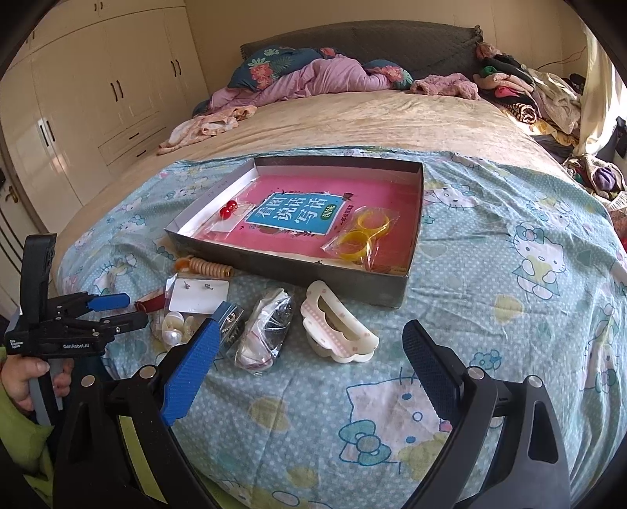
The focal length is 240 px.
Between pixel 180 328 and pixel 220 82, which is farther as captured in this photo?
pixel 220 82

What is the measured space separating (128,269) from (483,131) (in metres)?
0.94

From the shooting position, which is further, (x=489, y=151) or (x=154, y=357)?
(x=489, y=151)

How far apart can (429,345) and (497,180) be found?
15.01 inches

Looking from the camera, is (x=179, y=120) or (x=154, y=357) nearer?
(x=154, y=357)

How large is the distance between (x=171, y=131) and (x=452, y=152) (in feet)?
8.71

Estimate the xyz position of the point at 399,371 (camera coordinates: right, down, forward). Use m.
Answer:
(0.067, 0.086, 0.158)

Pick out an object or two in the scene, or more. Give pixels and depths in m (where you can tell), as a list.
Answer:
- pale blue cartoon-cat sheet (490, 274): 0.189 m
- pink book (290, 213): 0.309 m
- shallow grey box (298, 270): 0.207 m
- earring card (200, 296): 0.227 m
- white scalloped hair clip (337, 333): 0.172 m
- crumpled clear bag (267, 333)

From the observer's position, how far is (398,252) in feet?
0.77

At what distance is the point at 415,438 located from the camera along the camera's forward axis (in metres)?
0.12

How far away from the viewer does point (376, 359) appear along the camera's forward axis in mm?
170

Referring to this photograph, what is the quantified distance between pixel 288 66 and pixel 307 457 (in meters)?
1.66

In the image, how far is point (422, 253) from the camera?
23.2 cm

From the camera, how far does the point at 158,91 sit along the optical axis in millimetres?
1633

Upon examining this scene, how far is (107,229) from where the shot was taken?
43.0cm

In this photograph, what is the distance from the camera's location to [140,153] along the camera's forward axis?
172.4cm

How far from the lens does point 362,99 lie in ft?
3.16

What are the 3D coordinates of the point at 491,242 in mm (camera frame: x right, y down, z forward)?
(202, -17, 215)
